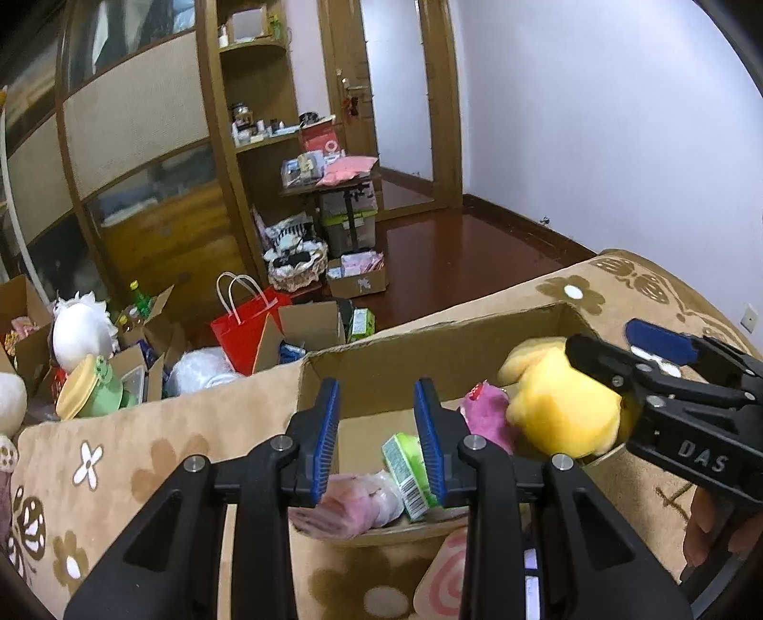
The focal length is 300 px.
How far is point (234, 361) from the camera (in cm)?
76.2
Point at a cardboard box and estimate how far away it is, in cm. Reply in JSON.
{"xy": [311, 325], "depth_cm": 78.1}
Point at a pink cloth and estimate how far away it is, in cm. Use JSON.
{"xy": [351, 166], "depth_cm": 97.4}
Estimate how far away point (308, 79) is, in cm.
123.8
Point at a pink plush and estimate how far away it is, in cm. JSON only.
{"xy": [483, 408], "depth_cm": 23.5}
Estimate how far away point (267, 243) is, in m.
1.197
